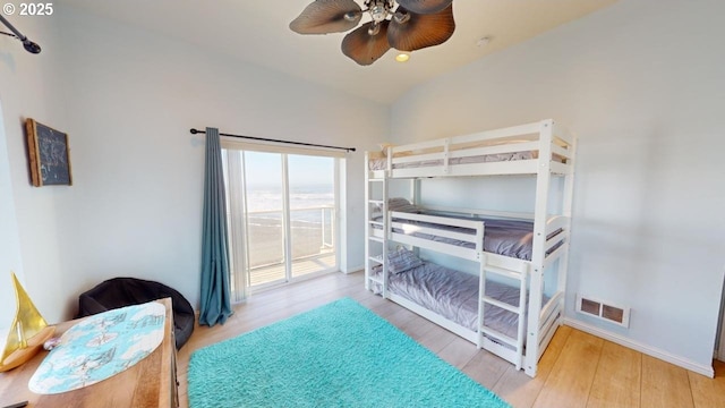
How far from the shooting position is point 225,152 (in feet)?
8.60

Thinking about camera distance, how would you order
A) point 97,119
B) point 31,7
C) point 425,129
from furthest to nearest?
point 425,129 → point 97,119 → point 31,7

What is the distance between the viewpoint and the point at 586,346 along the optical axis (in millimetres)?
2100

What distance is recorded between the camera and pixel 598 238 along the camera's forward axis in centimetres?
221

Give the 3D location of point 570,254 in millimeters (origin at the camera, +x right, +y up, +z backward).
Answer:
(2029, -492, -2363)

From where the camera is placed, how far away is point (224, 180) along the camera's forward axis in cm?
260

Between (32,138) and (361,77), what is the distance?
2.93m

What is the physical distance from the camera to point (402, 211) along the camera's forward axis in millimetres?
3031

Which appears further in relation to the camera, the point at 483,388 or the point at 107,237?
the point at 107,237

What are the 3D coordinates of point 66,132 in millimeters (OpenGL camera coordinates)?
(-2294, 557, -1875)

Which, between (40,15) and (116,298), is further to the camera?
(116,298)

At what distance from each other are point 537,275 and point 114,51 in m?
3.83

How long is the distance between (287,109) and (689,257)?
3930mm

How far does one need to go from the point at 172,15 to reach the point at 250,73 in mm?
777

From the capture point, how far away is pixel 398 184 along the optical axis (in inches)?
159

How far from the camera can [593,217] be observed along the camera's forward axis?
222cm

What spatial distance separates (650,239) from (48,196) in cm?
442

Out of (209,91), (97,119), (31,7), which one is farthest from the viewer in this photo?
(209,91)

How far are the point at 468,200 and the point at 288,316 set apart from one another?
2.54 meters

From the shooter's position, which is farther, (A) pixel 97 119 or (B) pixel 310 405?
(A) pixel 97 119

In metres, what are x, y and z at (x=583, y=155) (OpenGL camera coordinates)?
(2.05, 0.45, -2.24)

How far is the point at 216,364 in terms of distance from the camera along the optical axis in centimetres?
188

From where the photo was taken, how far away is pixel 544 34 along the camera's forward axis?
2.39 m
